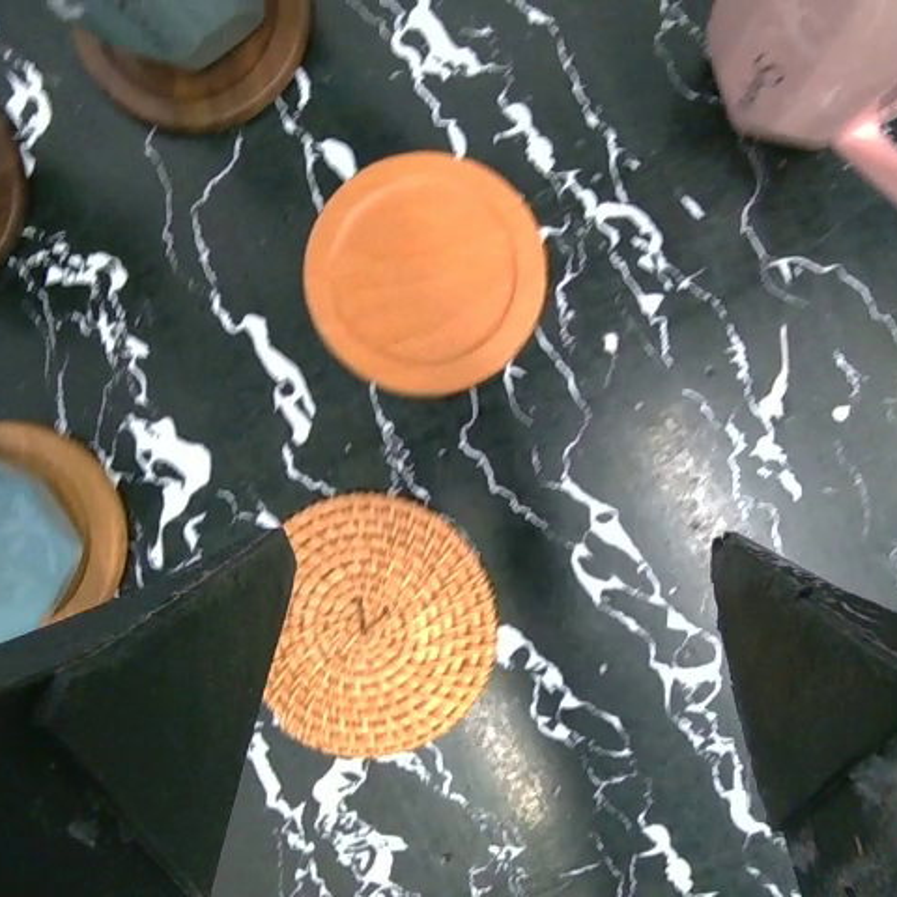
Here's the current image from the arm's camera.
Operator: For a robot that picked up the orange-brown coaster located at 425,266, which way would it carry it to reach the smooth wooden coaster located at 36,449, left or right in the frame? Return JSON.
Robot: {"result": "left"}
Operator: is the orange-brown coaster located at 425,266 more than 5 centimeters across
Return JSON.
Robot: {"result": true}
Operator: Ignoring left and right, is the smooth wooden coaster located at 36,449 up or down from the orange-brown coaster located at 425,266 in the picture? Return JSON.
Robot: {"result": "down"}
